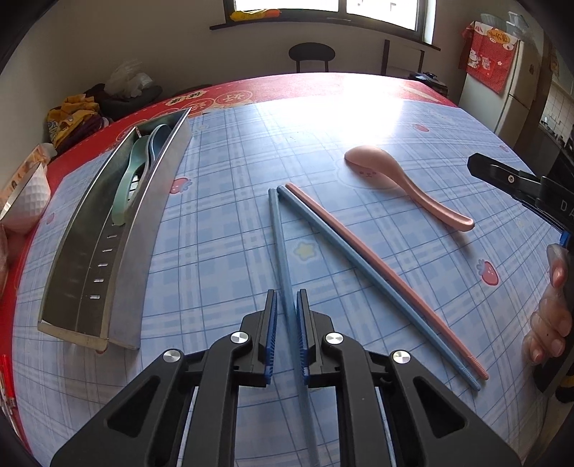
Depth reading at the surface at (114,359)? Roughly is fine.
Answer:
4 inches
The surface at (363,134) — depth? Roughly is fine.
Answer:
10 inches
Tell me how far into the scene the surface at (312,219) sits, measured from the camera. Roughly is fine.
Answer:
6 inches
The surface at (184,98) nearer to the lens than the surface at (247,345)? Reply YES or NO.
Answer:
NO
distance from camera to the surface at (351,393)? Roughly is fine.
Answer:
2 inches
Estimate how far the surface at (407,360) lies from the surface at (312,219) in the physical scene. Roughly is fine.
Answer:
5 inches
